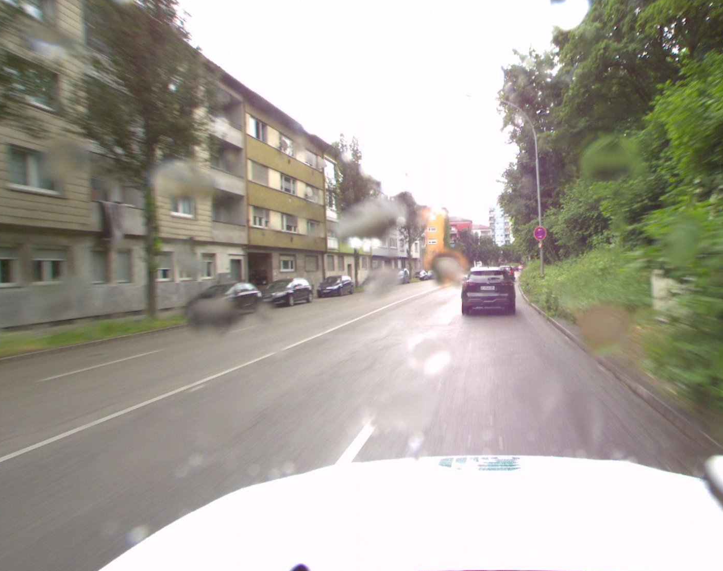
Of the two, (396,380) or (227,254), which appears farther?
(227,254)

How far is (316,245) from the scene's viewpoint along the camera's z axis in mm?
44511

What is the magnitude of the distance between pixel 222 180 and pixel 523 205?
19733 millimetres

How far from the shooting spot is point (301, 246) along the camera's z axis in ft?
136

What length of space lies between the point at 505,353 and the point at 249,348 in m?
5.48

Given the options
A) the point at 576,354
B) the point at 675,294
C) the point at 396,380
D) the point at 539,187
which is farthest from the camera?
the point at 539,187

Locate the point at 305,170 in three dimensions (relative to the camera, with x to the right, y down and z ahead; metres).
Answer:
(-4.05, -9.37, 42.67)

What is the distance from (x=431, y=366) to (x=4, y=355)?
32.3 ft

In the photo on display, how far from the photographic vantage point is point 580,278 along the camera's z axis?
16117 millimetres

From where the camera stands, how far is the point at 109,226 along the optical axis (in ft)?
72.9

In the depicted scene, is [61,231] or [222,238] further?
[222,238]

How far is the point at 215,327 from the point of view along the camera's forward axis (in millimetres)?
17224

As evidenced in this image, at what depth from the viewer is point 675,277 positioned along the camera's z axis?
466 cm

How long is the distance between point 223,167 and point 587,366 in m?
29.7

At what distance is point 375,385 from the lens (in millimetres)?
7066

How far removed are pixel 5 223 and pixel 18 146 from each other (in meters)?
2.56

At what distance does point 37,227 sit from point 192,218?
8543 millimetres

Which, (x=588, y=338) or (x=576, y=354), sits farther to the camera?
(x=588, y=338)

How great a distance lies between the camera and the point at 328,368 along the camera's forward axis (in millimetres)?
8311

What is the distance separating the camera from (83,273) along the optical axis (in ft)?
70.8

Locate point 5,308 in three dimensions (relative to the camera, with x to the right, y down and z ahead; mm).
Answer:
(-10732, 663, 18685)

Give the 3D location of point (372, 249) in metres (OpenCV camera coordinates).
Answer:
(1.92, -4.30, 61.56)

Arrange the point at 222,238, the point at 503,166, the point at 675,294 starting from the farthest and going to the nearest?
1. the point at 503,166
2. the point at 222,238
3. the point at 675,294
